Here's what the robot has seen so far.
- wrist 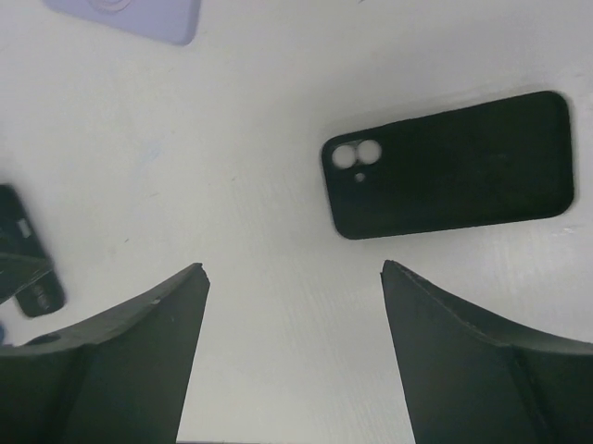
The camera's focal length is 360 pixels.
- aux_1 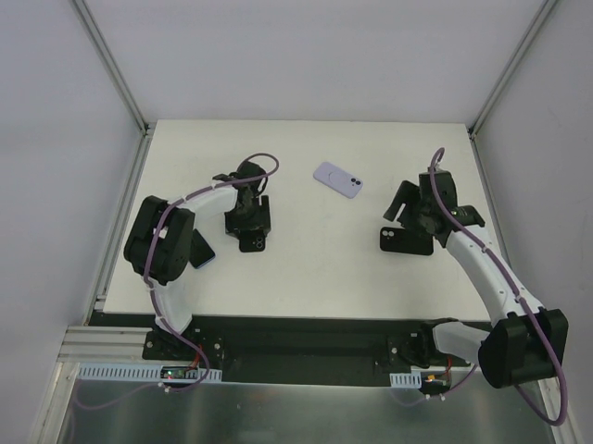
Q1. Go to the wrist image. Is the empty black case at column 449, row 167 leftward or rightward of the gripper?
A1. Right.

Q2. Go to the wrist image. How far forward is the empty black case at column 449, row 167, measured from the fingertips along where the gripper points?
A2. Approximately 9.6 centimetres.

